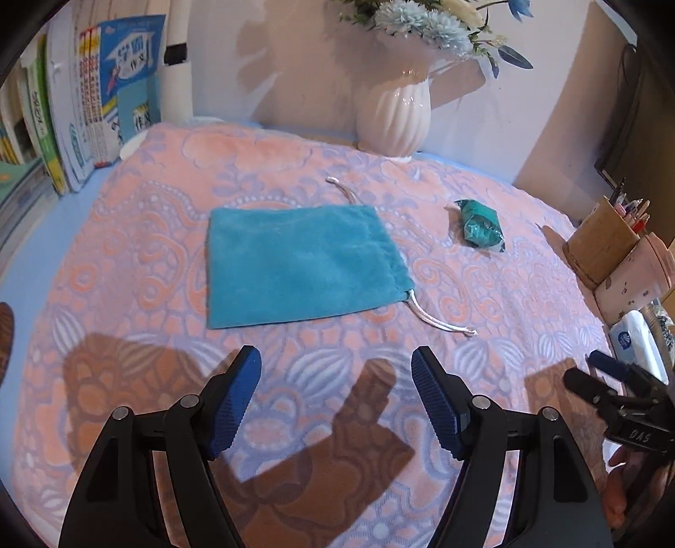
What's nearer the camera in this picture, the crumpled green packet at [481, 226] or the white vase at [395, 114]? Tell me briefly. The crumpled green packet sits closer.
From the camera, how far is the spot at [444, 344]? Roughly is fine. Tell me briefly. 146 millimeters from the camera.
Please verify whether the lens is less than 300 millimeters from the flat teal drawstring pouch at [302, 264]. (Y/N) Y.
What's the straight distance from the pink patterned cloth at [295, 371] over to the white vase at [395, 114]? Roughly is fine. Tell me briefly. 275 millimeters
From where this photo was taken, how far away is the pink patterned cloth at [295, 371]? Roughly is fine. Tell me briefly. About 121 millimeters from the camera.
Looking at this photo, is the spot at [350, 156] or the spot at [308, 333] farther from where the picture was taken? Tell me briefly. The more distant is the spot at [350, 156].
How distant is the spot at [308, 333] from the crumpled green packet at [481, 226]? Roughly is fine. Tell me briefly. Best guess: 182 millimeters.
